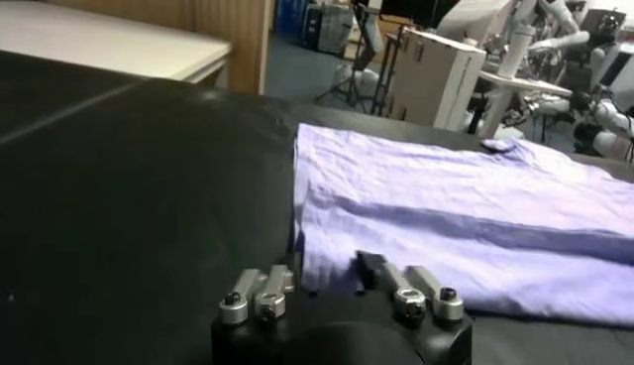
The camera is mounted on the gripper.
> I'm trying to figure out if the surface at (566,69) or the surface at (103,320) is closer to the camera. Which? Return JSON.
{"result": "surface at (103,320)"}
> So is the surface at (439,181) further from the camera than 78 centimetres, would you say? Return JSON.
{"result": false}
> Which is further into the scene, the surface at (338,97) or the surface at (238,149)? Return JSON.
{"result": "surface at (338,97)"}
